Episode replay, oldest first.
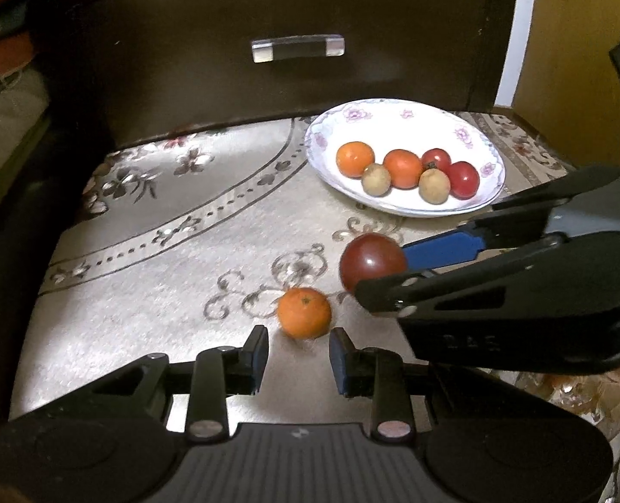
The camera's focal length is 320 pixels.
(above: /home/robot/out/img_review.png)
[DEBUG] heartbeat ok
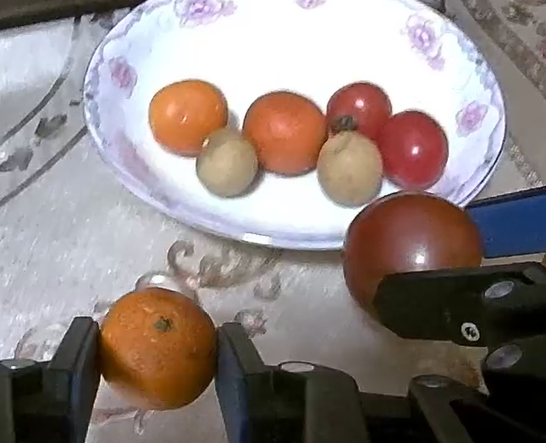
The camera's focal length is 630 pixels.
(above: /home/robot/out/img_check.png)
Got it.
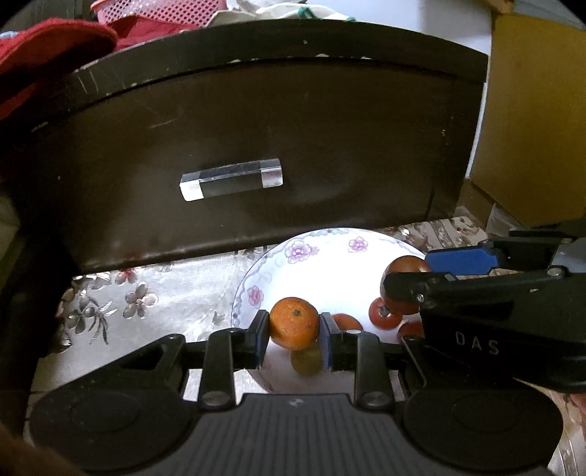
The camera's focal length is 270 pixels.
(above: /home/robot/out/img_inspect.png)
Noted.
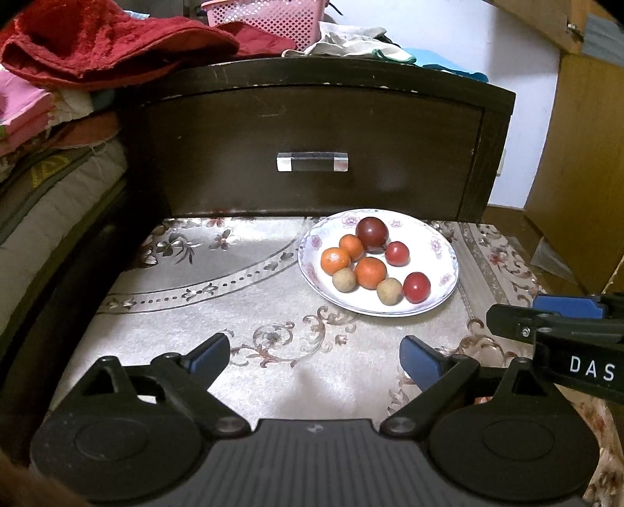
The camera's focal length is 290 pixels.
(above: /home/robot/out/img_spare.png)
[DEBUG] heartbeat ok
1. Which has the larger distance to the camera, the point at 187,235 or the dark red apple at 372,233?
The point at 187,235
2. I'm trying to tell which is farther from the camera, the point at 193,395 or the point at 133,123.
The point at 133,123
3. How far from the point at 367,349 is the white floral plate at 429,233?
17.6 cm
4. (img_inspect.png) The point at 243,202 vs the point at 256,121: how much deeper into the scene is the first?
5.1 cm
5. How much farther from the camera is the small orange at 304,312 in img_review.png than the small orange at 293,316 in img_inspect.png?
3.3 cm
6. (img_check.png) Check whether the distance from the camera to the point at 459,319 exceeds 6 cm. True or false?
True
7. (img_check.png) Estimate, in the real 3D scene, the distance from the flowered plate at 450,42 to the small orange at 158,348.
22.2 cm
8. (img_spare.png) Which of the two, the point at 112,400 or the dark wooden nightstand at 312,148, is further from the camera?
The dark wooden nightstand at 312,148
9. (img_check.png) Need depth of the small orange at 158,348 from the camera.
13.8 cm
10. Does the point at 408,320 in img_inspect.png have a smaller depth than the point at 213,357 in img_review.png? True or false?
False
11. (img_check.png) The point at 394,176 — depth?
24.6 cm
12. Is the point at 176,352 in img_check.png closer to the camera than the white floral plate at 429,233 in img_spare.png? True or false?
True
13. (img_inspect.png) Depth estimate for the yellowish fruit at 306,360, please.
18.1 cm
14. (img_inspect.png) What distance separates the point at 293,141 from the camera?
22.7 cm
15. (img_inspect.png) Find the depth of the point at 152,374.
6.5 cm
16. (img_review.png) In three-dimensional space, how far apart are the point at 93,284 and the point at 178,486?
22.4 cm
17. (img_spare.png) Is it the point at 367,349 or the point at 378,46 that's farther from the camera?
The point at 378,46
